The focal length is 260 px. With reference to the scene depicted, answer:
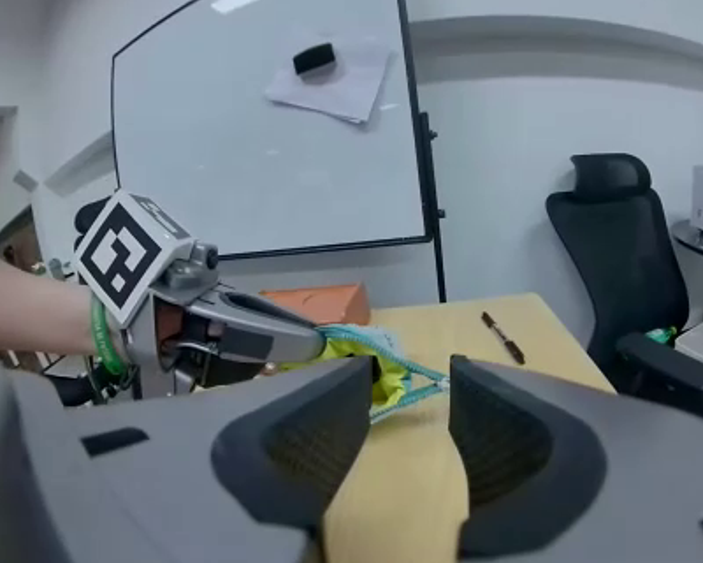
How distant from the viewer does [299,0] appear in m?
0.472

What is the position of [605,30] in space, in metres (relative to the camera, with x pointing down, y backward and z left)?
(-0.802, -0.363, -0.799)

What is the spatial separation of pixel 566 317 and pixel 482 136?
84.2 centimetres

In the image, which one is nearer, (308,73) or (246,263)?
(308,73)

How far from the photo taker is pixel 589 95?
54.0 cm

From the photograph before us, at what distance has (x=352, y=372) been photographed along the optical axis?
10.7 cm

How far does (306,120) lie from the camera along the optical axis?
60.3cm

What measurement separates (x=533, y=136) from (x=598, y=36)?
18.51 inches

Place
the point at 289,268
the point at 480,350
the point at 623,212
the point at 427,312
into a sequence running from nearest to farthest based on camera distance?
the point at 480,350, the point at 427,312, the point at 623,212, the point at 289,268

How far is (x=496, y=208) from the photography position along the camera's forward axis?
816 millimetres

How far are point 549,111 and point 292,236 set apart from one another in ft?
3.105

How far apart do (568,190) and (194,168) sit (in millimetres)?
1272

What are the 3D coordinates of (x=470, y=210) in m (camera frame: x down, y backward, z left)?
(-0.244, -0.846, -0.414)

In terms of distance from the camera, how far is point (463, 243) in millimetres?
903

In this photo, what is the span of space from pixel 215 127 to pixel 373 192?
0.508 metres

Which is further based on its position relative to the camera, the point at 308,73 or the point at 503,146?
the point at 503,146

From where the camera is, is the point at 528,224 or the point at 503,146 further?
the point at 528,224

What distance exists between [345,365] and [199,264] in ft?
0.561

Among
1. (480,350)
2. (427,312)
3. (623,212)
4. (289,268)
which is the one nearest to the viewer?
(480,350)

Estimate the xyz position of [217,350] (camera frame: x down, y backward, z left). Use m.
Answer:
(0.053, -0.197, 0.100)

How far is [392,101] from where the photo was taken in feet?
1.740

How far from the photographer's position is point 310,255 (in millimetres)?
1063

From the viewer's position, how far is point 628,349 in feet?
1.176
